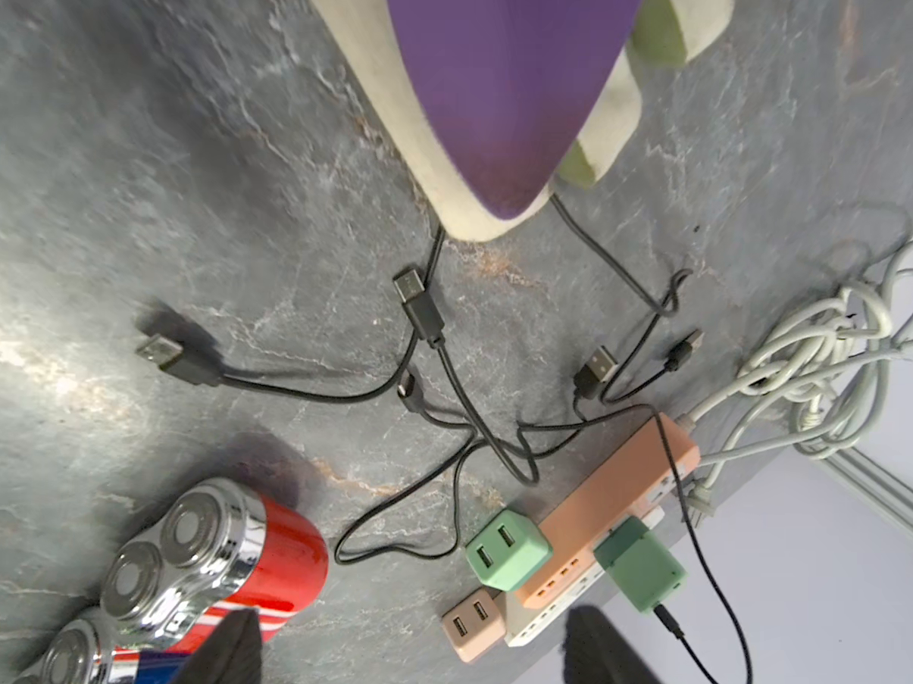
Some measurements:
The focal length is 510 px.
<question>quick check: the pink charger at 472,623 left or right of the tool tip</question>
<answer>Right for the pink charger at 472,623.</answer>
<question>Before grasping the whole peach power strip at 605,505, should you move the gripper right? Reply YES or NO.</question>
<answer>YES.</answer>
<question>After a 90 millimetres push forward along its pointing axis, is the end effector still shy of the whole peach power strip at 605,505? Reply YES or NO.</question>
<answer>YES.</answer>
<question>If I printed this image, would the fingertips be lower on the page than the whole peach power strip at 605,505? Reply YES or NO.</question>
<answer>YES.</answer>
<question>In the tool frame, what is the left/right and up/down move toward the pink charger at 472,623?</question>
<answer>The alignment correction needed for the pink charger at 472,623 in the end effector's frame is 5.1 centimetres right and 24.6 centimetres down.</answer>
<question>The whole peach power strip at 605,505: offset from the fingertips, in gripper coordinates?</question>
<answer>You'd move 14.0 centimetres right, 16.3 centimetres down and 20.6 centimetres forward.</answer>
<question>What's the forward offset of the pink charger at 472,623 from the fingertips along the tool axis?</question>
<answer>Still 18.4 centimetres.</answer>
